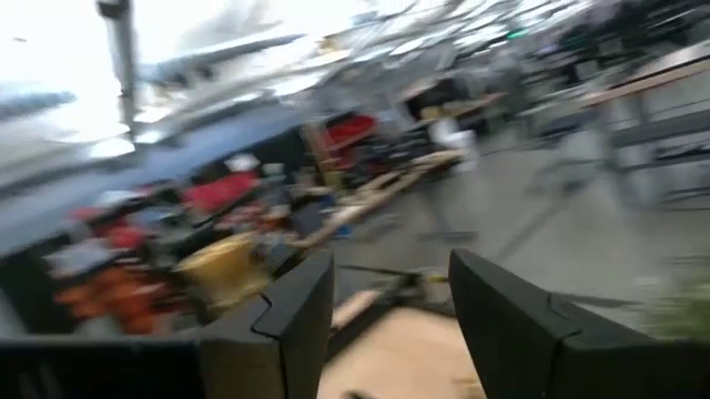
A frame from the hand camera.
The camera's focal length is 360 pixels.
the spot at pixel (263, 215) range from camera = 239.3 cm
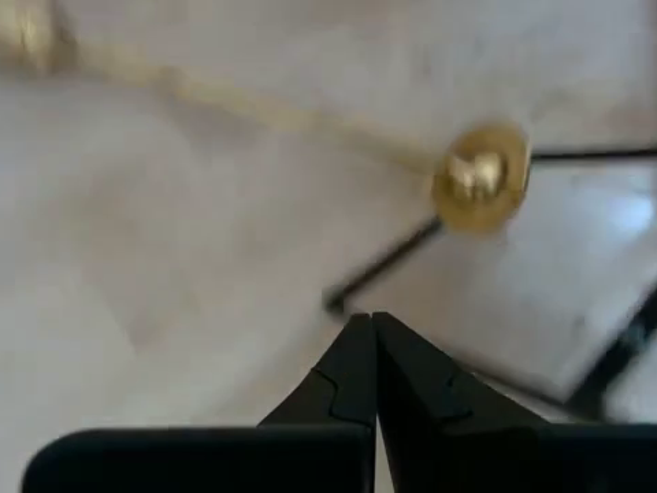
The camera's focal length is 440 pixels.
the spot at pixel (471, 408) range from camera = 6.1 cm
